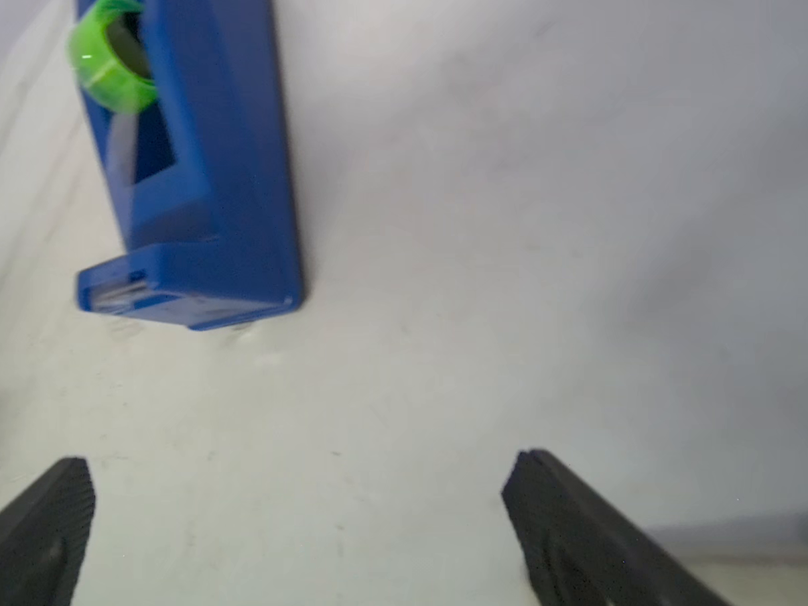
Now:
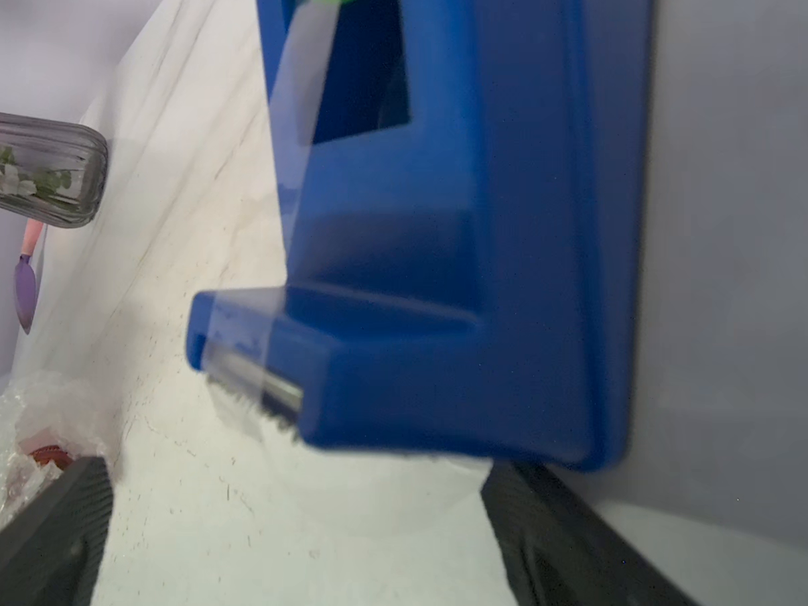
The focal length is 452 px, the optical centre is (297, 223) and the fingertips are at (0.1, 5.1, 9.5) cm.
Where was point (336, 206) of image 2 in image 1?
[149, 211]
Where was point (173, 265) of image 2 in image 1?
[14, 328]
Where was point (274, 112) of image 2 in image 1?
[107, 173]
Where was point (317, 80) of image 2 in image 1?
[131, 152]
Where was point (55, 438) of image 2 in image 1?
out of view
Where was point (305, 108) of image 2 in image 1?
[126, 167]
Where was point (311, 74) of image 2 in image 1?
[127, 149]
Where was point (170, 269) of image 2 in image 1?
[11, 332]
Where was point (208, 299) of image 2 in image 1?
[86, 270]
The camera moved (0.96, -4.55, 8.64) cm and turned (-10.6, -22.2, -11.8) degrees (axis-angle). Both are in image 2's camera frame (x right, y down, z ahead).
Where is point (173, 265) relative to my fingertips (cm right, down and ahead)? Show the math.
Match in image 1: (14, 328)
Lens distortion: small
With the camera's turn undone = (14, 328) rotated by (10.6, 22.2, 11.8) degrees = (215, 199)
Parallax in y = 199 − 265 = -66 px
Pixels from centre = 199 − 223 = -24 px
Depth = (focal length × move down − pixels from centre × move ahead) / parallax = (452 × (-4.55) − (-24) × 8.64) / (-66) = (-2056.6 − (-207.36)) / (-66) = -1849.24 / (-66) = 28.0 cm
Right of the camera ≈ -7.7 cm
Down from the camera ≈ 2.4 cm
Offset = (right, down, depth) − fingertips = (-7.7, 2.4, 28.0) − (0.1, 5.1, 9.5) = (-7.8, -2.7, 18.5) cm
Would the fingertips close on that exact spot? no
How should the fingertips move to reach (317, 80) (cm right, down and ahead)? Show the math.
Match in image 1: (131, 152)
Lens distortion: small, but non-square pixels can throw off triangulation
Estimated depth ≈ 8.0 cm
Right of the camera = (x − centre x) × depth / focal length = (317 − 297) × 8.0 / 452 = 0.4 cm
Down from the camera = (y − centre y) × depth / focal length = (80 − 223) × 8.0 / 452 = -2.5 cm
Offset = (right, down, depth) − fingertips = (0.4, -2.5, 8.0) − (0.1, 5.1, 9.5) = (0.3, -7.6, -1.5) cm
Would the fingertips close on that exact spot? no
